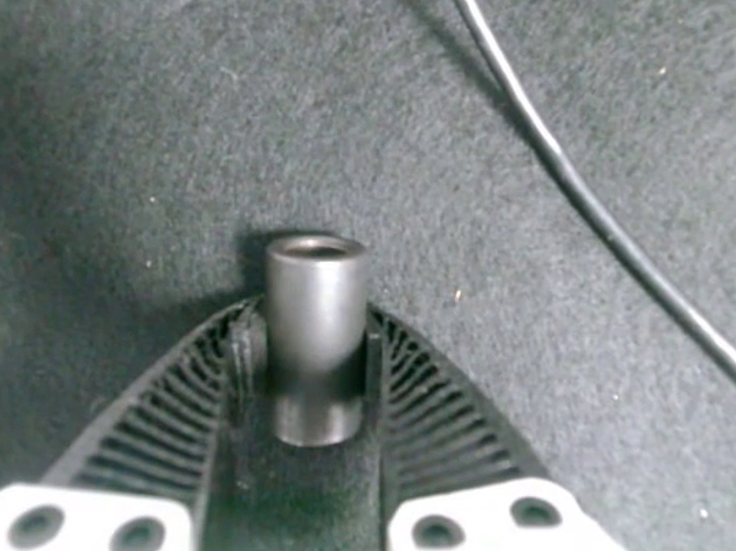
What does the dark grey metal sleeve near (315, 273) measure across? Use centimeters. That'd be about 1.7cm.
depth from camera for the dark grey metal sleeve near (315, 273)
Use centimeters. I'd say 11.0cm.
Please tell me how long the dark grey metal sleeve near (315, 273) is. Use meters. Around 0.039m long.
